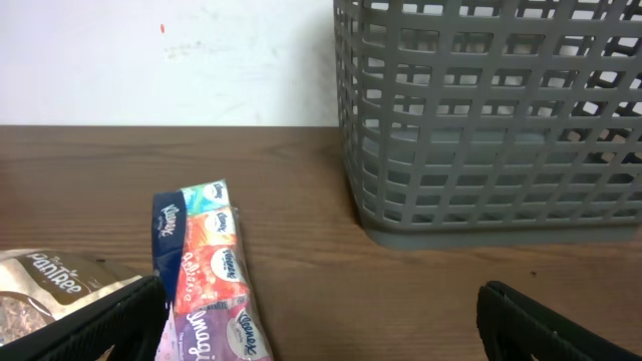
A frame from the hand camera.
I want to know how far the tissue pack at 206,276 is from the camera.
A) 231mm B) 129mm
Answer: A
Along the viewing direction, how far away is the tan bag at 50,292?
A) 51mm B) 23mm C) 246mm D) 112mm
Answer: C
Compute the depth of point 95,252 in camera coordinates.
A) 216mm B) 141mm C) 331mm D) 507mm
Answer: C
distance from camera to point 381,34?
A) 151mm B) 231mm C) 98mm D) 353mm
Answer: B
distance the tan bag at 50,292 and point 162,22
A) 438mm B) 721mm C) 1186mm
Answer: A
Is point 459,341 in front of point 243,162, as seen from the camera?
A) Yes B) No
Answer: A
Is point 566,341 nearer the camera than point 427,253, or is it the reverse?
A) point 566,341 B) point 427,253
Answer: A
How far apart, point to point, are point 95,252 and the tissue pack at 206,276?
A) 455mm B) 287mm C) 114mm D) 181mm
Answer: D
